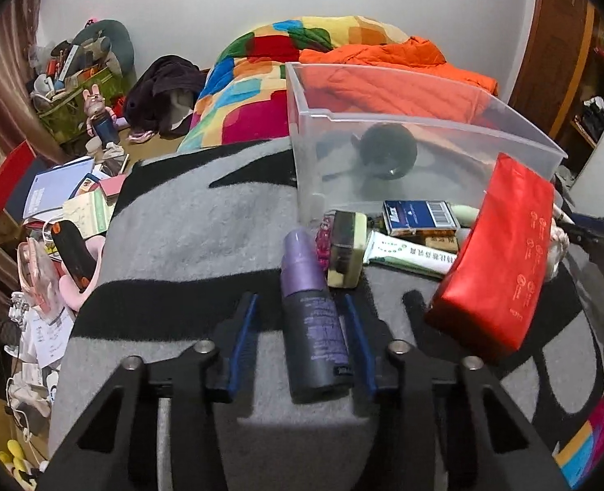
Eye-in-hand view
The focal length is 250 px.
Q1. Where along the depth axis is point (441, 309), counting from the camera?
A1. 0.11 m

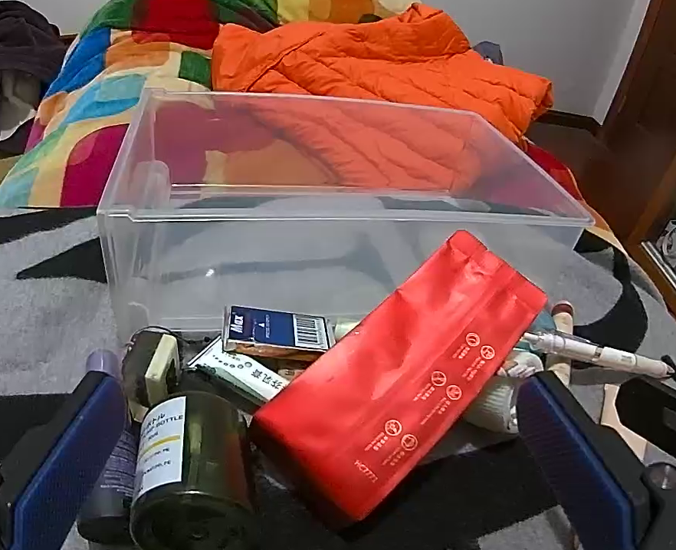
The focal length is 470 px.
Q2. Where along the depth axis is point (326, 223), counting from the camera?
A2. 0.20 m

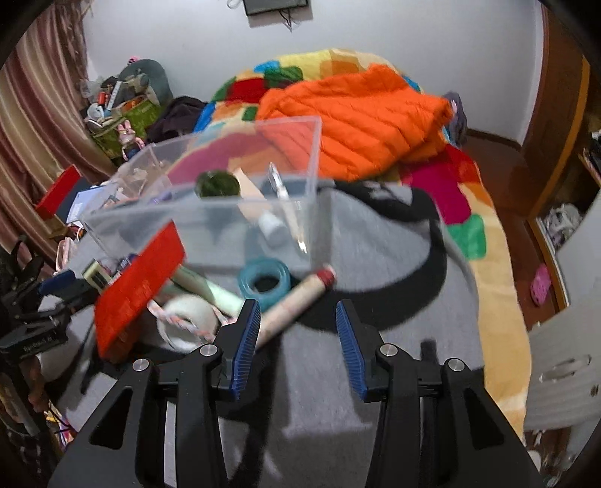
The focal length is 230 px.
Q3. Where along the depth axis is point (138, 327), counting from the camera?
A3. 0.16 m

